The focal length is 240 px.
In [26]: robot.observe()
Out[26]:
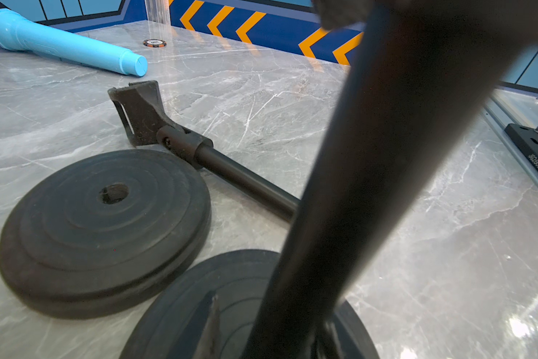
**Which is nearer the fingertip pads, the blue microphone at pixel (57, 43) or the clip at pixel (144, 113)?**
When the blue microphone at pixel (57, 43) and the clip at pixel (144, 113) are compared by distance to the fingertips, the closer is the clip.

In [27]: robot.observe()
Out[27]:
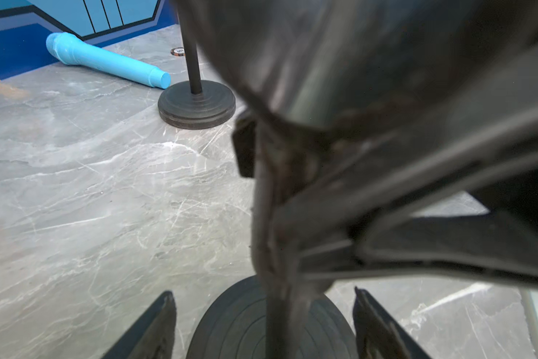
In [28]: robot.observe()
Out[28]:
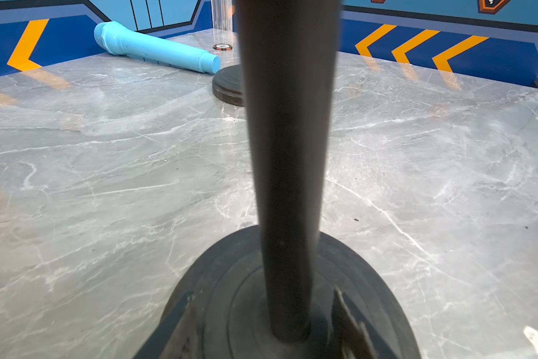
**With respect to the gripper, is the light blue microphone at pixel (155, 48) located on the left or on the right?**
Aligning the TCP with the light blue microphone at pixel (155, 48) requires a shift to the left.

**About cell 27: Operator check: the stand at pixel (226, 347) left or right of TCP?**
To line up with the stand at pixel (226, 347), the gripper must shift left.

